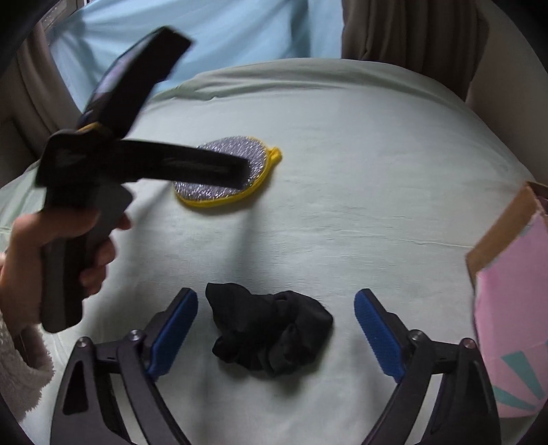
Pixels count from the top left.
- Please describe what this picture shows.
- The picture shows a crumpled black item on a pale, cloth-like surface between two gripper fingers with blue inner tips, with a hand holding a black device at the left, a grey oval object with a yellow edge behind it, and part of a pink item at the right.
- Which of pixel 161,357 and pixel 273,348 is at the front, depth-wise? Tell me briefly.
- Looks like pixel 161,357.
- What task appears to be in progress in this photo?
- A gripper appears to be positioned to pick up a crumpled dark item from a pale surface.
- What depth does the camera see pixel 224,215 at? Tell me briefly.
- 17.6 cm or so.
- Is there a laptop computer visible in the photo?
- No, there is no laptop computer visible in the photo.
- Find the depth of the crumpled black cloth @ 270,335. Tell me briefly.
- Roughly 9.9 cm from the viewpoint.
